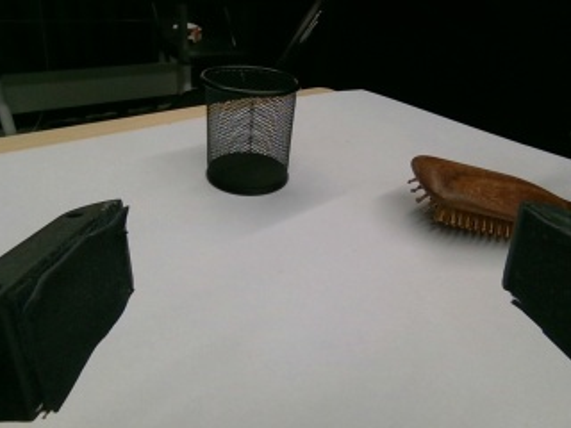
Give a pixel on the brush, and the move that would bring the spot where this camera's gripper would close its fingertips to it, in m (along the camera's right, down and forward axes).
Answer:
(488, 198), offset (0.152, -0.014, 0.197)

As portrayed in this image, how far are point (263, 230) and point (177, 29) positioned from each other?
175.9cm

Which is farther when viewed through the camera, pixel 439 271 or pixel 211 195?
pixel 211 195

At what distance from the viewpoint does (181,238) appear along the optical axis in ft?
1.002

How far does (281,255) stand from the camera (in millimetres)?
298

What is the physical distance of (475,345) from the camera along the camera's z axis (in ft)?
0.786

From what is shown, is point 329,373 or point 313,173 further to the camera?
point 313,173

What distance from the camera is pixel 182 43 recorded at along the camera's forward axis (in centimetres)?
177.8

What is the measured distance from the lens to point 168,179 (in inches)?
14.99

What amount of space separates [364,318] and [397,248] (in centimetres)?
8.8

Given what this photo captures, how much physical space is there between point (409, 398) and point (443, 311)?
0.255 feet

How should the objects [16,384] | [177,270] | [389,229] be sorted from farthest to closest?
[389,229]
[177,270]
[16,384]

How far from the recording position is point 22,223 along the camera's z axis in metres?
0.302

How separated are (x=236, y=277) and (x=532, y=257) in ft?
0.696

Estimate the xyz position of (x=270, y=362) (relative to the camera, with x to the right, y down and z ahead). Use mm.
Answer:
(-8, 83, 217)

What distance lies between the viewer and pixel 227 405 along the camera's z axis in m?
0.194

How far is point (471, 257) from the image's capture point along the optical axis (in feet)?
1.037

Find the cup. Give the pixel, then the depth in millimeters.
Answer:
(250,131), 334 millimeters

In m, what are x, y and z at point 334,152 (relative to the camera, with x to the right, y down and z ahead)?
(0.060, -0.075, 0.472)
